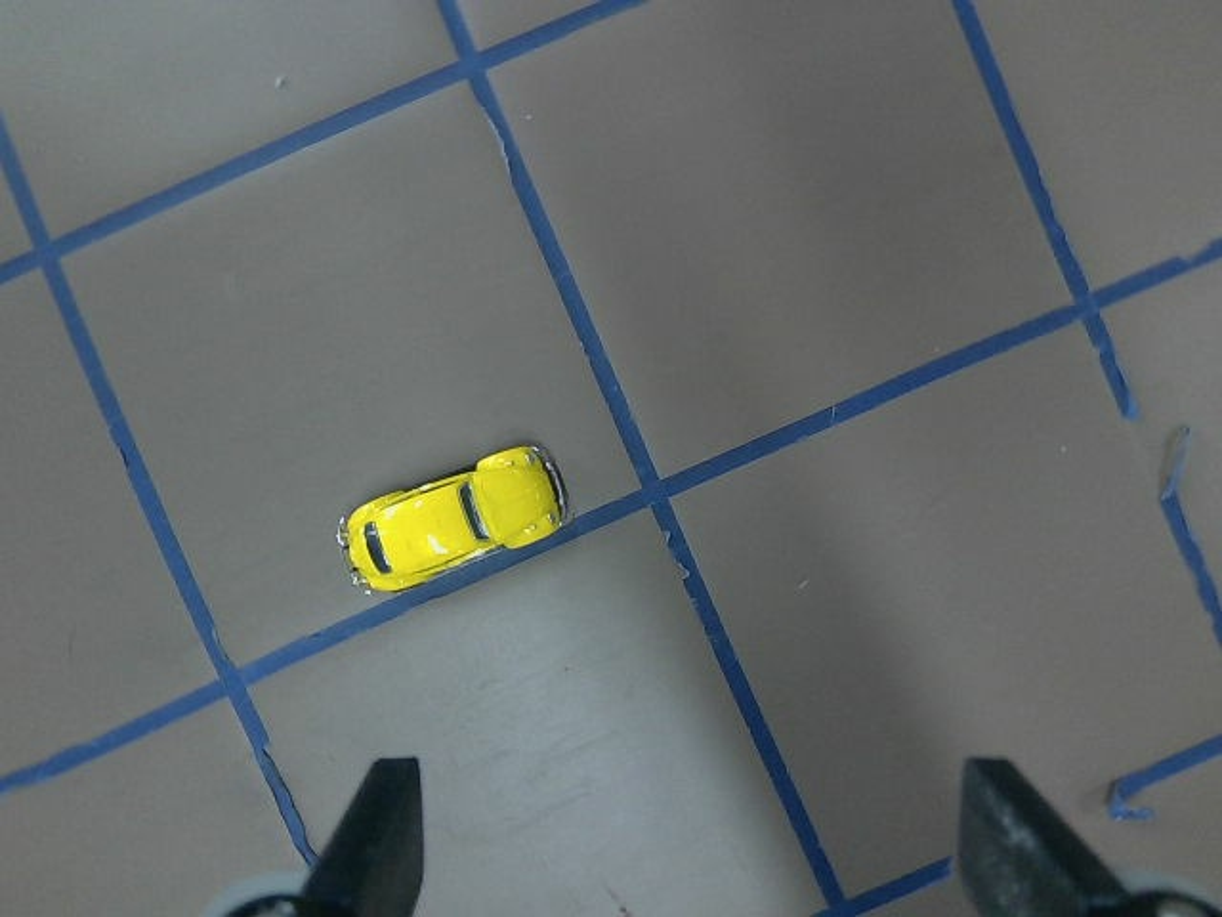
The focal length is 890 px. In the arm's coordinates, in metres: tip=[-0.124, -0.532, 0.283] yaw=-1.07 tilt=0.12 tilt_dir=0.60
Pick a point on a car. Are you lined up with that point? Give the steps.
Car: at (409, 535)
Going straight down, the gripper lands at: (653, 576)
Gap right in the image ≈ -0.115 m
Gap up in the image ≈ 0.027 m
Image right, in the arm's axes = (cos(yaw), sin(yaw)) = (cos(-1.07), sin(-1.07)) = (0.480, -0.877)
Image up, in the arm's axes = (-sin(yaw), cos(yaw)) = (0.877, 0.480)
Move = gap right × image right + gap up × image up = -0.115 × (0.480, -0.877) + 0.027 × (0.877, 0.480) = (-0.032, 0.114) m
New position = tip + move = (-0.124, -0.532) + (-0.032, 0.114) = (-0.156, -0.418) m
Distance to move = √((-0.032)² + 0.114²) = 0.118 m
Lined up (within 0.02 m)? 0.118 ≥ 0.02, so no
